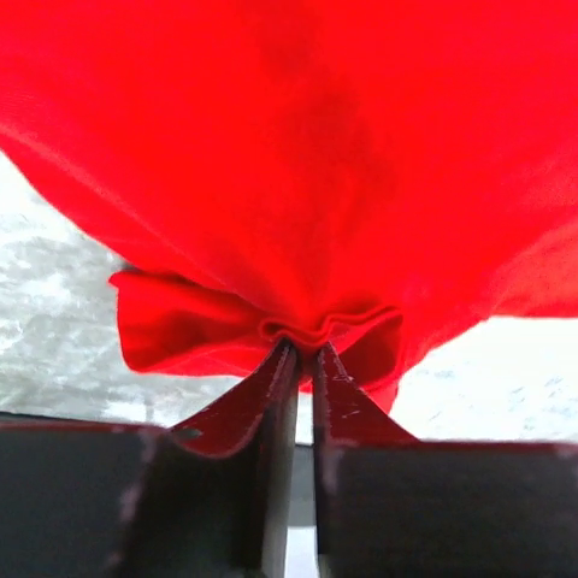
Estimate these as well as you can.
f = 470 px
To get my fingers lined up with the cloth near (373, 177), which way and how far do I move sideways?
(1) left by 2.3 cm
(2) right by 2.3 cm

2

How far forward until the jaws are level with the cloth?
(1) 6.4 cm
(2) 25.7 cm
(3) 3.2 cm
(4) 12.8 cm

1

